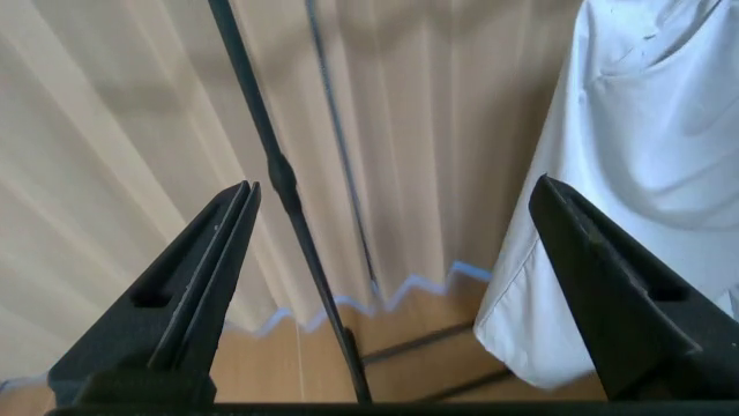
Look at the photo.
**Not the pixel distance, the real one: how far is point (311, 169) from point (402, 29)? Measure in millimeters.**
347 millimeters.

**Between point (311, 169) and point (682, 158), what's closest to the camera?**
Point (682, 158).

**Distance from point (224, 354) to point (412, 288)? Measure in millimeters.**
647 millimeters.

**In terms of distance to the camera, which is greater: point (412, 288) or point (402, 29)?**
Point (412, 288).

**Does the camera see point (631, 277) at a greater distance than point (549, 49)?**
Nope.

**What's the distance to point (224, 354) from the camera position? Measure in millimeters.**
1215 millimeters.

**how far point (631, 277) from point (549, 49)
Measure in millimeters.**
799 millimeters.

